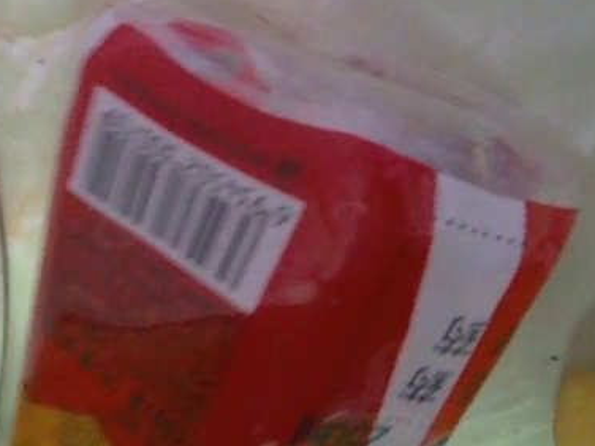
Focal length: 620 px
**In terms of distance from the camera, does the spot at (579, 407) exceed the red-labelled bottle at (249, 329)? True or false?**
true

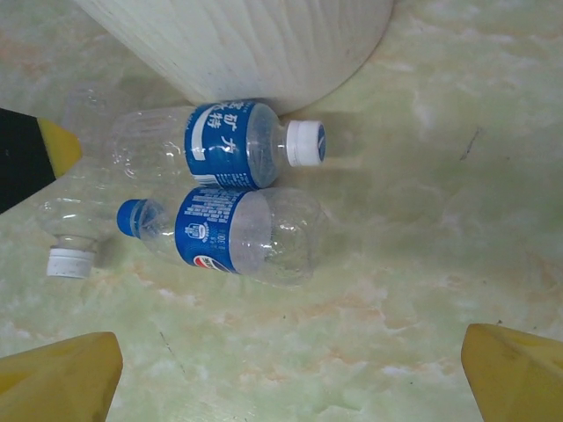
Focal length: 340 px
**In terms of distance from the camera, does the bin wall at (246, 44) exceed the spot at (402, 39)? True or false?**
false

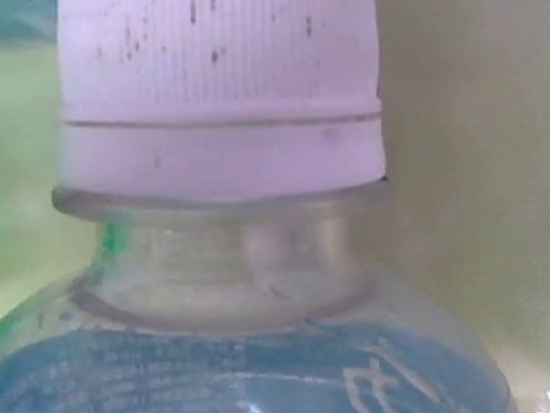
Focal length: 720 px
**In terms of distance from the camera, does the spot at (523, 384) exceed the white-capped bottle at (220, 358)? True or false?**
true

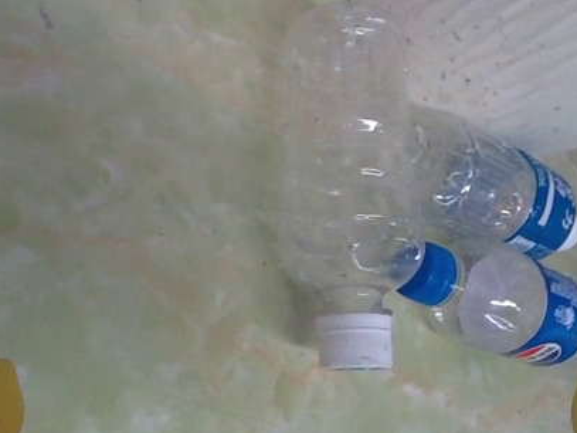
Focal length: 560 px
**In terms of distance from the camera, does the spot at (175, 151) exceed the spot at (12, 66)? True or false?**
true

